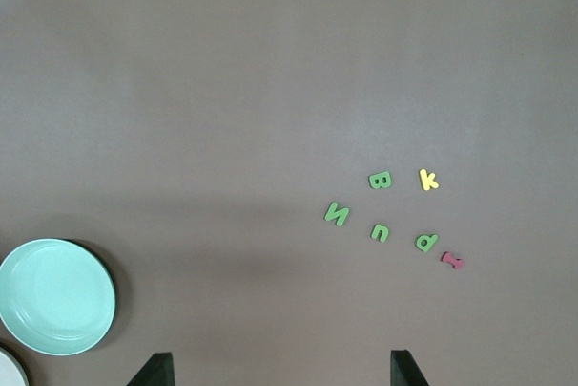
Question: Left of the end effector or right of it, where's the green letter at (331,215)? Format: JSON
Answer: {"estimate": "right"}

